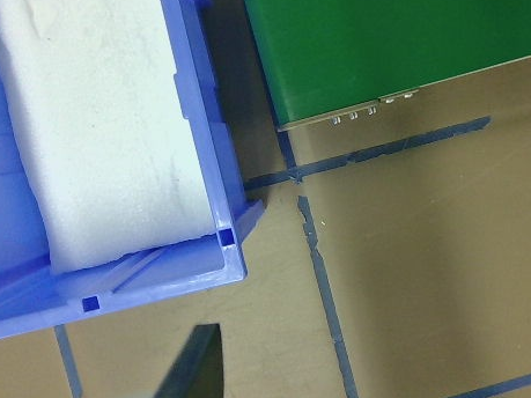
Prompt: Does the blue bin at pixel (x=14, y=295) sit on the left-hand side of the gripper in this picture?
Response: Yep

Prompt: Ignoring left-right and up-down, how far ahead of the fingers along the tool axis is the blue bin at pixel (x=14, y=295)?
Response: The blue bin at pixel (x=14, y=295) is 23.3 cm ahead.

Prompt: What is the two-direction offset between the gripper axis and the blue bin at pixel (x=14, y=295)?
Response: In the end effector's frame, pointing the fingers straight at the blue bin at pixel (x=14, y=295) calls for a shift of 25.7 cm left and 8.3 cm down.

